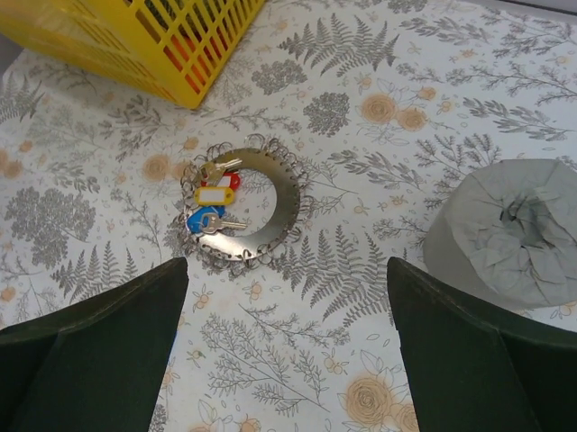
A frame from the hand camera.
Toward the red tag located at [231, 179], the silver key located at [213, 224] needs a camera-frame move of 18 millimetres right, 53 millimetres up and 16 millimetres forward.
Best lateral move for the gripper to line up with the blue key located at [195, 225]: left.
The sideways direction that takes the gripper away from the yellow tag located at [209, 195] is right.
